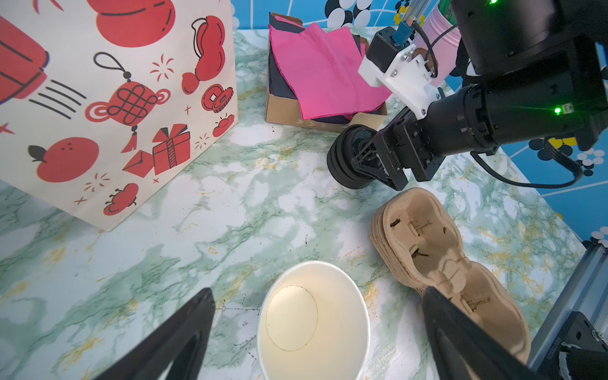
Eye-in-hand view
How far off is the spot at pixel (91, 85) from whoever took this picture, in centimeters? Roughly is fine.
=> Approx. 15 centimeters
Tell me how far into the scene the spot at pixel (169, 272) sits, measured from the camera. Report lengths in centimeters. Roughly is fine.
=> Approx. 24 centimeters
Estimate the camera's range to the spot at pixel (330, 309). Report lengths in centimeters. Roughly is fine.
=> Approx. 23 centimeters
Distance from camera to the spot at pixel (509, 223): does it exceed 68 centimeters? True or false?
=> False
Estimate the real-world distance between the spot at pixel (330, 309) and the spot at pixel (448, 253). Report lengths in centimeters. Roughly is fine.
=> Approx. 17 centimeters
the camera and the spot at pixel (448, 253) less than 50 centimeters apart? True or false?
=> True
